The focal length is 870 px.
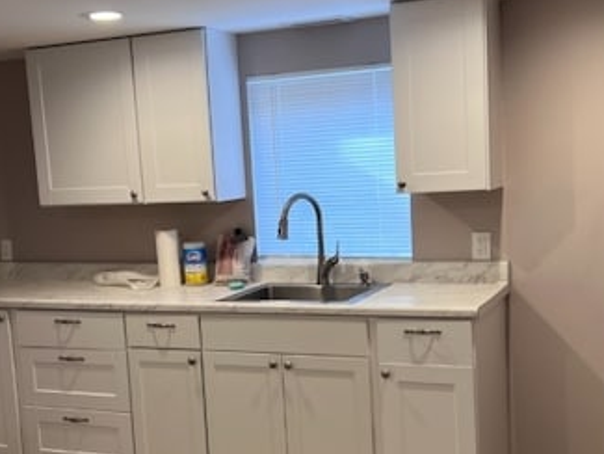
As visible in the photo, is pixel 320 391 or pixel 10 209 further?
pixel 10 209

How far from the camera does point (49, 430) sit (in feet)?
13.4

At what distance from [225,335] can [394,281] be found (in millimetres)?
851

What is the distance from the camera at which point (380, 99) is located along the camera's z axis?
397cm

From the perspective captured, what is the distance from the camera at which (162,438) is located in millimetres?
3823

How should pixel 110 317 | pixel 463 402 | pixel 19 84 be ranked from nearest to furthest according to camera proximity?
pixel 463 402 < pixel 110 317 < pixel 19 84

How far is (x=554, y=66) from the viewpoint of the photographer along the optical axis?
3.52 metres

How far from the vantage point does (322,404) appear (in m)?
3.51

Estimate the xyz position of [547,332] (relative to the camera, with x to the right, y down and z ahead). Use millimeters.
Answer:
(1021, 439, 3629)

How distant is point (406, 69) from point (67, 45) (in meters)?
1.65

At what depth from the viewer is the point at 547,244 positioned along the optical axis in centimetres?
361

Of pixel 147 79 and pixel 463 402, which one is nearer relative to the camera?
pixel 463 402

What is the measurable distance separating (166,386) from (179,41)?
155cm

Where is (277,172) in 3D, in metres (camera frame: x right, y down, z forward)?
(-0.12, -0.26, 4.23)

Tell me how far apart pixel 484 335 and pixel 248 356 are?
967mm

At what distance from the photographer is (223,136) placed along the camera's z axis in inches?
160

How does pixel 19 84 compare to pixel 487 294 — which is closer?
pixel 487 294

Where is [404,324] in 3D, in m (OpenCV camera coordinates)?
(0.39, 0.38, 3.34)

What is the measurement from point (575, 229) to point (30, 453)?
2708 millimetres

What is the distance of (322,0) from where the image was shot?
3.48m

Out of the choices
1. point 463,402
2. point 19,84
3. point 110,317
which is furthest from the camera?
point 19,84

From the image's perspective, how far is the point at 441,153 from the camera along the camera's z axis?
3.57 metres

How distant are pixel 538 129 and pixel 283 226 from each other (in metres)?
1.12
